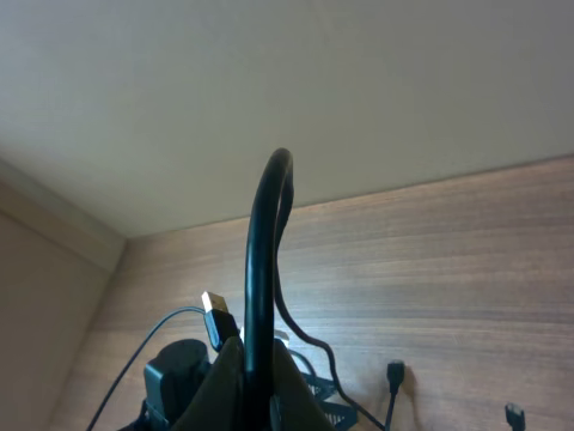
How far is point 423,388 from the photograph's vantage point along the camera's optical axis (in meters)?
0.498

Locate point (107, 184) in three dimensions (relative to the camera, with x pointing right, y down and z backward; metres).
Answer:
(-0.417, -0.071, -0.867)

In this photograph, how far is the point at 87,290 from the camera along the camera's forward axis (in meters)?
0.995

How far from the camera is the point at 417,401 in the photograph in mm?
494

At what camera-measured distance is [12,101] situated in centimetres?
66.4

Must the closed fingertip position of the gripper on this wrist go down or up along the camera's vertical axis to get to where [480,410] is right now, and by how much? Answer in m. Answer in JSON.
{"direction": "down", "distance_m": 0.187}

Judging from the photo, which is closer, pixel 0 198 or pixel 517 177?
pixel 517 177

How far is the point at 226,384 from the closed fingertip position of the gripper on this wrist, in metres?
0.027

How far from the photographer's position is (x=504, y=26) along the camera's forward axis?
42.6 cm

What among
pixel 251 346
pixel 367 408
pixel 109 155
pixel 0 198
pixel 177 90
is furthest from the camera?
pixel 0 198

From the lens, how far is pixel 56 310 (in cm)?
92.4

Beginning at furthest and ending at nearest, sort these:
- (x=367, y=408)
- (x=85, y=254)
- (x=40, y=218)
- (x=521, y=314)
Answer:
1. (x=85, y=254)
2. (x=40, y=218)
3. (x=367, y=408)
4. (x=521, y=314)

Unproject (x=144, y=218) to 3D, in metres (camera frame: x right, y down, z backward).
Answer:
(-0.371, 0.008, -0.978)

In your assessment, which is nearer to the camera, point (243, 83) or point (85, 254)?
point (243, 83)

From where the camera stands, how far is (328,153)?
0.646 meters

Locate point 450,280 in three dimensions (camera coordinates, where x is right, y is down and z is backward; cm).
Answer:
(22.4, 9.0, -55.4)

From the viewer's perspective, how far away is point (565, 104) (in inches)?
19.46

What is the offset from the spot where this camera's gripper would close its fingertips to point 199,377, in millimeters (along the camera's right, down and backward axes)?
(-87, 139, -314)

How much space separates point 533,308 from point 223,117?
1.628ft

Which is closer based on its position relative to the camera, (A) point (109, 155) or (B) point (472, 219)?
(B) point (472, 219)

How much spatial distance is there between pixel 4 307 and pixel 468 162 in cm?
98.8

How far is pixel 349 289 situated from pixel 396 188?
7.67 inches

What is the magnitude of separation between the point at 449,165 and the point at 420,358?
29.3 cm

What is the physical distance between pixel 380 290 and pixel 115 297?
720mm

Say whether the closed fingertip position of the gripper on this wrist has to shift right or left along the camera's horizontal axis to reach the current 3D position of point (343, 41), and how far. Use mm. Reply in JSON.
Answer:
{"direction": "right", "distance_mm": 75}

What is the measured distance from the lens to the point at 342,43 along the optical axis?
0.472m

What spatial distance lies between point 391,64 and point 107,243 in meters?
0.897
